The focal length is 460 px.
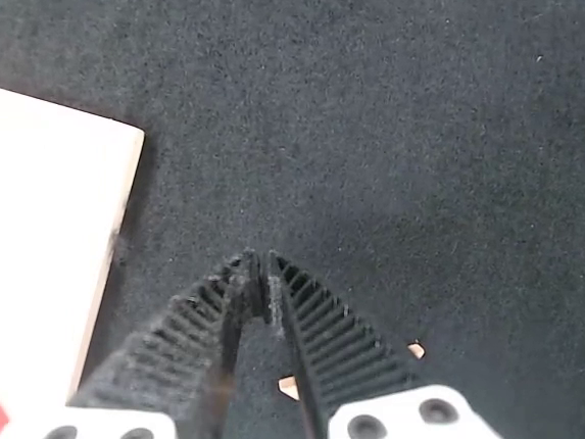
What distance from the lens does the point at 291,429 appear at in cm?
15.7

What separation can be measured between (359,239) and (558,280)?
7.1cm

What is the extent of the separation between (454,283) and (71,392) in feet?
0.43

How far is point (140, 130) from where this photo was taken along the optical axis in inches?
5.88

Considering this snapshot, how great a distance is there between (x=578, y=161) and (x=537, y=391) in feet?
0.27

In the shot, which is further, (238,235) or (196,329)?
(238,235)

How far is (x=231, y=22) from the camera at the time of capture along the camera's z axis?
0.15m

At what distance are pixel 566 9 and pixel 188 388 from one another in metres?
0.17

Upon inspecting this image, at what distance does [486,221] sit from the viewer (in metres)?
0.16

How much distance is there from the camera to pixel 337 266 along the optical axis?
6.15 inches

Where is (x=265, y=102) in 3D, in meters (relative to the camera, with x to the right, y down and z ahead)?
(-0.009, -0.039, 0.153)

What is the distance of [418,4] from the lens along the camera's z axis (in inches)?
6.14

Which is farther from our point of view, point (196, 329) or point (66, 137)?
point (66, 137)

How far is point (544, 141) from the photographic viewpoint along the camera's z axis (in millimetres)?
160

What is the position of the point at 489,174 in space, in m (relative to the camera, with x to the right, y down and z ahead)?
(0.068, -0.016, 0.159)

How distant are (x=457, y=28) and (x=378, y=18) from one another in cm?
2.8

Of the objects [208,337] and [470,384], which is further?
[470,384]

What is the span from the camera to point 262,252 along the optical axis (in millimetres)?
154

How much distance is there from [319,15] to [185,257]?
0.302ft

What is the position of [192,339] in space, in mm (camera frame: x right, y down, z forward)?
(-21, 25, 97)

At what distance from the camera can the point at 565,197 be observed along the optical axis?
161 millimetres
